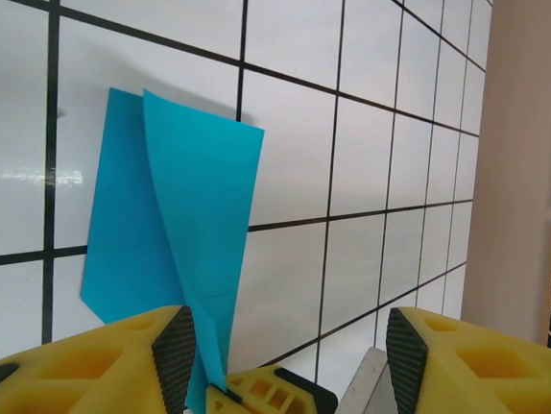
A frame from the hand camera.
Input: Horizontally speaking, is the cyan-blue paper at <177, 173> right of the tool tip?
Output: No.
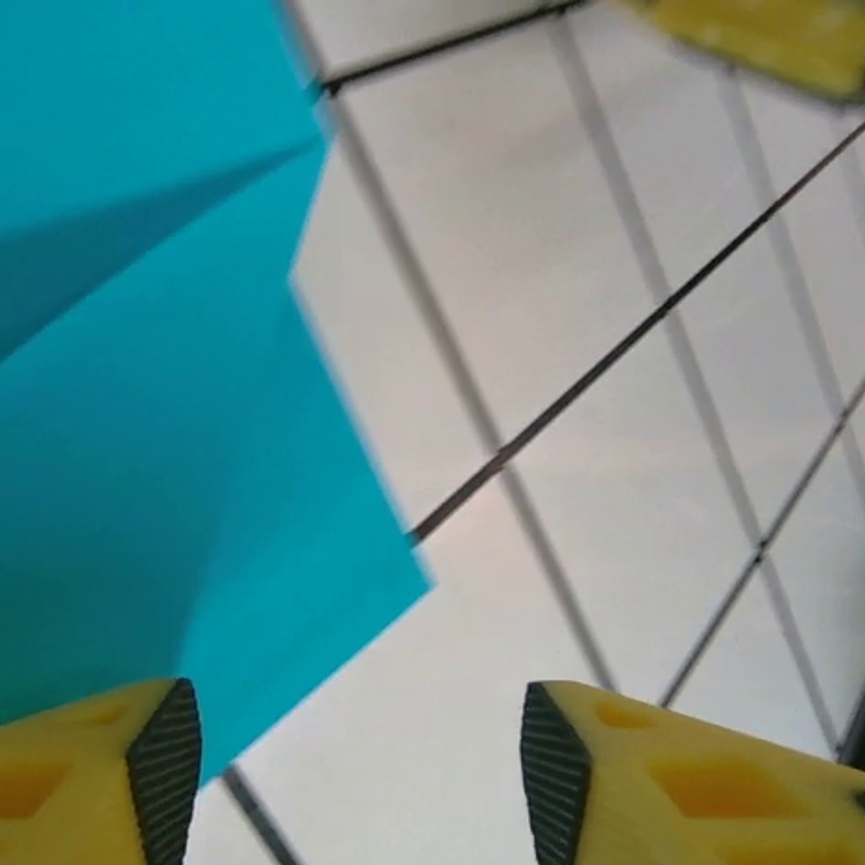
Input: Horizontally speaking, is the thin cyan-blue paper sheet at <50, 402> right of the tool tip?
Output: No.
